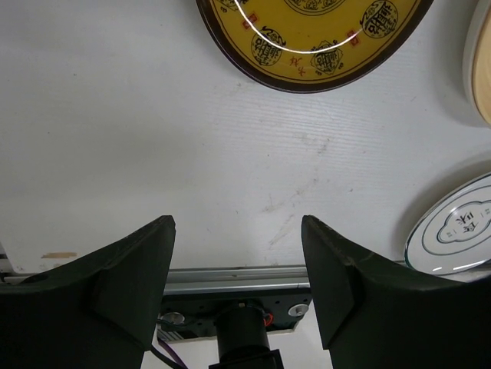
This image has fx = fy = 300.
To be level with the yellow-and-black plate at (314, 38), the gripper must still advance 12.0 centimeters.
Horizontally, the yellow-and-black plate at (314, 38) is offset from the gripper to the right.
